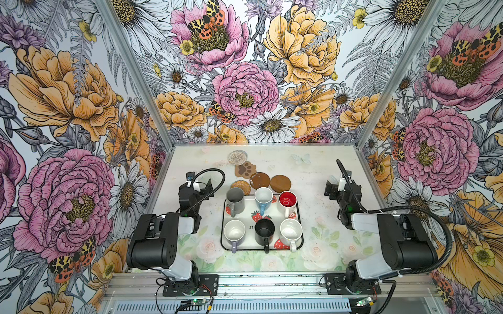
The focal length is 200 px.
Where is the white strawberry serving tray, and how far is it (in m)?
(274, 212), 0.951 m
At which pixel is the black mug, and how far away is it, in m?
(265, 228), 0.879 m
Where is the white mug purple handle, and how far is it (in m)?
(234, 230), 0.875 m
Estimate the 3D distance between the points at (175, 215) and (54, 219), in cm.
36.2
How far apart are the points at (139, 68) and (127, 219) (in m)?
0.687
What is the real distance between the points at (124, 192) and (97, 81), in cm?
44.0
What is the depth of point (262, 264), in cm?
80.1
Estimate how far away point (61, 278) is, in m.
0.575
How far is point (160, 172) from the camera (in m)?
1.172
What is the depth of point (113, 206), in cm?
78.7
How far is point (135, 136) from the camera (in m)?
0.934
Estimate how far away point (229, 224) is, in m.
0.824
